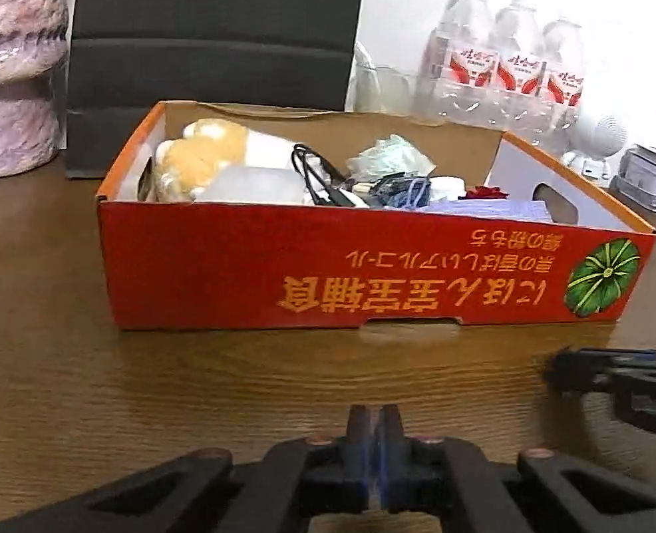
Question: How far away from the viewer does point (215, 126) sit?
(A) 185 millimetres (B) 377 millimetres (C) 770 millimetres
Answer: B

Question: How far away from the viewer does point (627, 33) sit?
(A) 531 millimetres (B) 868 millimetres
Answer: A

Question: How far away from the viewer does point (116, 140) sit?
(A) 409 millimetres (B) 853 millimetres
Answer: A

Question: How far away from the viewer does point (511, 172) sit?
(A) 447 millimetres (B) 814 millimetres (C) 2691 millimetres (D) 1480 millimetres
Answer: A

Question: How far away from the viewer does point (22, 461) sit?
(A) 99 millimetres (B) 427 millimetres (C) 262 millimetres (D) 161 millimetres
Answer: D

Question: How far away from the viewer does point (77, 362) sit?
(A) 130 millimetres (B) 216 millimetres
Answer: B

